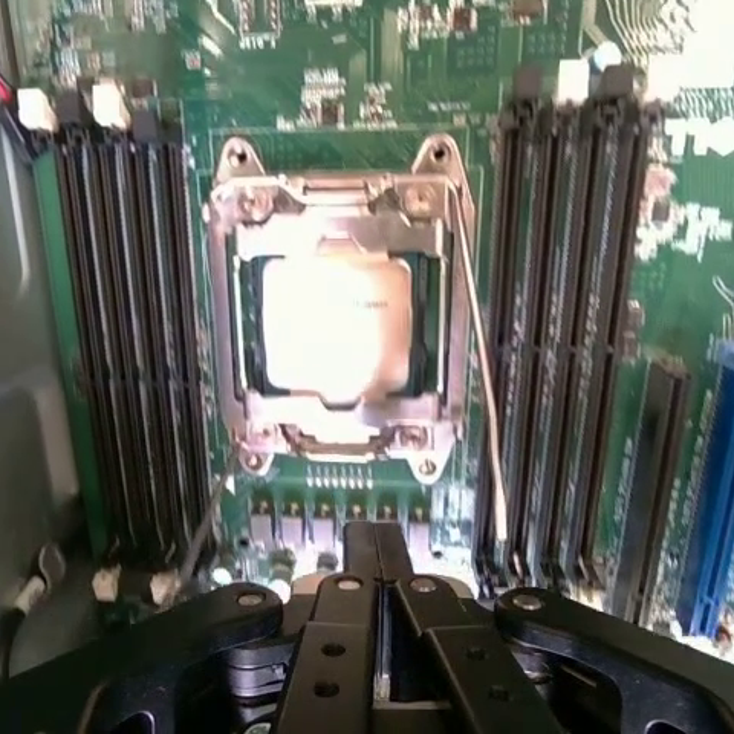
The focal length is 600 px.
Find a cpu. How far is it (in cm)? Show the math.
Position in the image: (335, 321)
Edge pixels: (337, 254), (337, 407)
Size in pixels = 407 − 254 = 153 px
Physical size ≈ 4.5 cm
Depth = focal length × physical size ÷ size in pixels = 600 × 4.5 ÷ 153 = 17.6 cm
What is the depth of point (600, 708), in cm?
9.1
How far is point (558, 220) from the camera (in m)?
0.16
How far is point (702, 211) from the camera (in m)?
0.16
